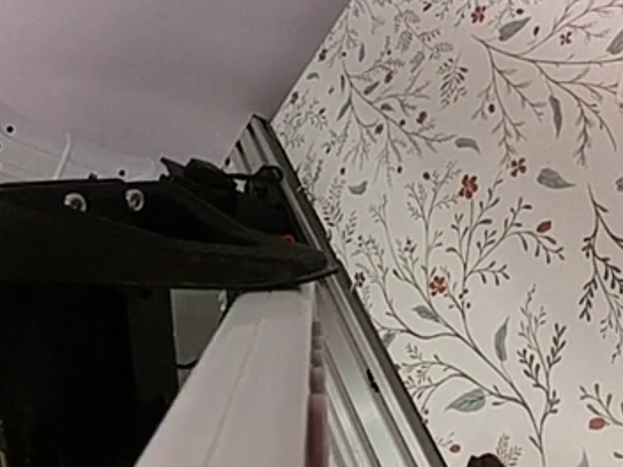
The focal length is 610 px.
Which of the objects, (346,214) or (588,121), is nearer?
(588,121)

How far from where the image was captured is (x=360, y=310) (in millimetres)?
503

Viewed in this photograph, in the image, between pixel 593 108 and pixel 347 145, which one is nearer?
pixel 593 108

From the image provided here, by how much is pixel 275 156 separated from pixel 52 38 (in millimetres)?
316

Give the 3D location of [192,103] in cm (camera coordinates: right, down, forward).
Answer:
(-15.8, -17.0, 77.6)

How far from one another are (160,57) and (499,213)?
0.496 metres

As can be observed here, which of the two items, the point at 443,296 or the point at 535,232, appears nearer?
the point at 535,232

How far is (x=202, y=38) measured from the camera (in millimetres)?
724

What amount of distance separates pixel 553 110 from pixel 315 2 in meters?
0.429

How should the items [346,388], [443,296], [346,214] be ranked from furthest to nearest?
1. [346,214]
2. [346,388]
3. [443,296]

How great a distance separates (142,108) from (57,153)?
0.961 feet

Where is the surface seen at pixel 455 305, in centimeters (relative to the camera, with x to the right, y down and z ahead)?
(10.1, 5.1, 41.8)

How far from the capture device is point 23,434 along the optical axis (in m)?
0.142

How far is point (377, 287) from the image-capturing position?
493 mm

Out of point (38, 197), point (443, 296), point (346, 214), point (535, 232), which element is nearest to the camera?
point (38, 197)

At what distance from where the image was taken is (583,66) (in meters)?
0.381

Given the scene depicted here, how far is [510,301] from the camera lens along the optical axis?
380mm

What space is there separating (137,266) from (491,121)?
1.219ft

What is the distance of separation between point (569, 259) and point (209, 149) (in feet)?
1.897

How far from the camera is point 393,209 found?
508mm

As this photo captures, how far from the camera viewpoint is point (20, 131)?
0.466 metres

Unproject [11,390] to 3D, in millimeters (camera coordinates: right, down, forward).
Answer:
(-77, 42, 140)

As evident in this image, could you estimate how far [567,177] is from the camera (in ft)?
1.213
